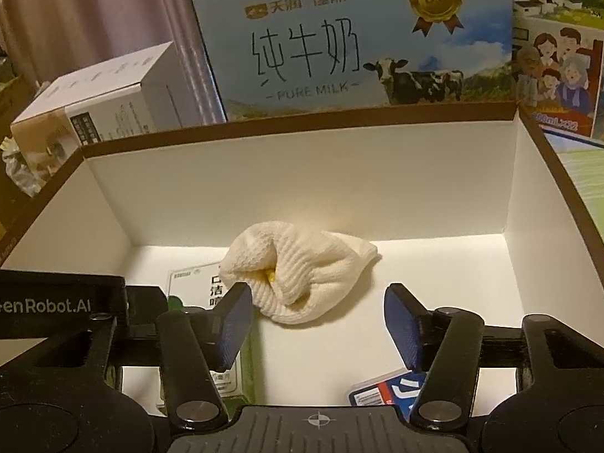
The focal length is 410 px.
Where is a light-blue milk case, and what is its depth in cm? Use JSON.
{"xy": [353, 37], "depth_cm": 33.2}
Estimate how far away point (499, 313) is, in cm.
25.7
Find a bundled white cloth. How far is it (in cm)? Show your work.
Position in the image: (303, 275)
Opposite edges: (243, 231), (346, 297)
Size in pixels = sqrt((346 - 243)^2 + (297 - 231)^2) = 122 px
Real size: about 8.3 cm
Depth = focal length * real size / size in pixels = 410 * 8.3 / 122 = 27.9 cm
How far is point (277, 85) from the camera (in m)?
0.360
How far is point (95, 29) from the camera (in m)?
1.264
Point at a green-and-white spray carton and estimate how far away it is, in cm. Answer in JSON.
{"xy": [203, 286], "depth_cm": 28.1}
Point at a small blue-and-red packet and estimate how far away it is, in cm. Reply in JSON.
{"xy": [386, 391], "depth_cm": 19.8}
